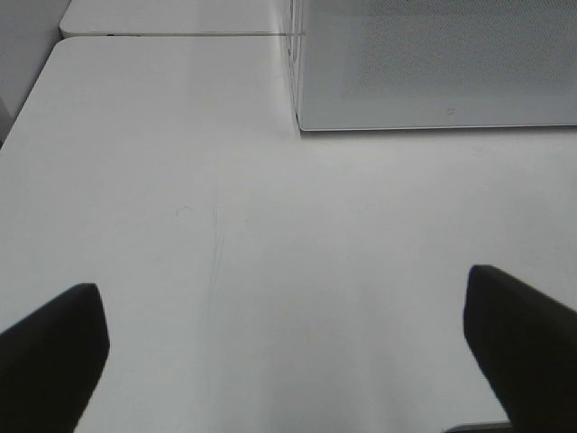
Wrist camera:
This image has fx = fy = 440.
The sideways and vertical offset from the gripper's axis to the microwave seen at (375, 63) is 4 in right and 1 in up.
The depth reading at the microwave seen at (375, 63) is 19 in.
